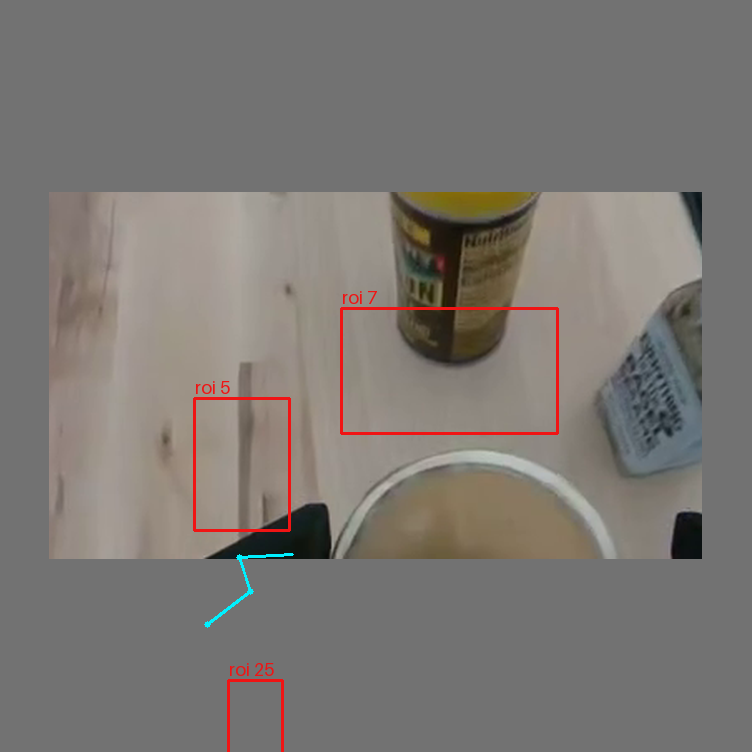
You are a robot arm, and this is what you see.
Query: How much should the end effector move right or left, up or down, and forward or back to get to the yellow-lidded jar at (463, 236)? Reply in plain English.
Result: Measured from the fingertips in the gripper frame, the yellow-lidded jar at (463, 236) lies 8mm to the left, 56mm up and 70mm forward.
